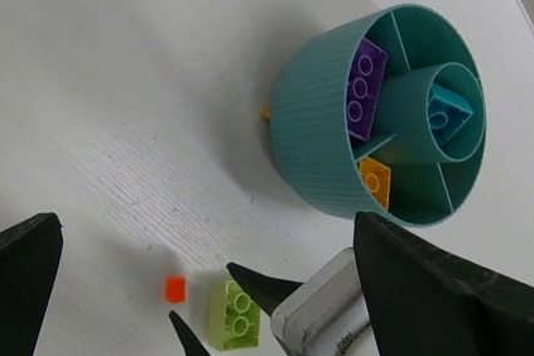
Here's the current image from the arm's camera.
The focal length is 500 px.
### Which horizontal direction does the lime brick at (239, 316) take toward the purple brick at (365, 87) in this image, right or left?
Right.

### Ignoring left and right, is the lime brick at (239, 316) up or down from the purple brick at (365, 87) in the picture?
Down.

